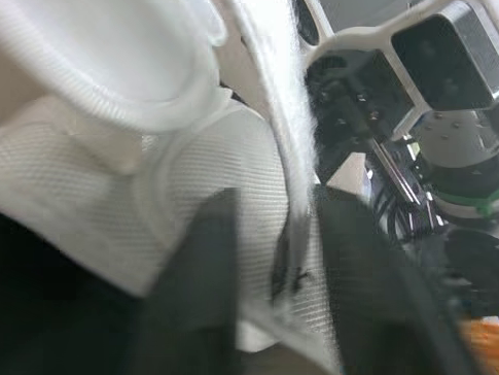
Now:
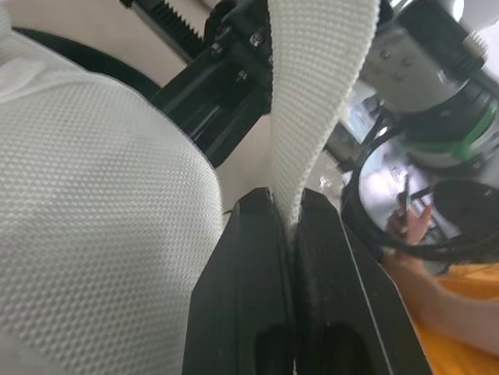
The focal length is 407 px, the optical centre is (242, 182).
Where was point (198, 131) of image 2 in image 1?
hidden
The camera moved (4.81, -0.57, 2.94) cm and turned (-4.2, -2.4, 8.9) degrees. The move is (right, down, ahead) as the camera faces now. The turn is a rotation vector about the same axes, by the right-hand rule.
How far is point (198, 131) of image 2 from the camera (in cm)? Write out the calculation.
Same point in image 1: hidden, so can't triangulate
Estimated depth ≈ 14.6 cm
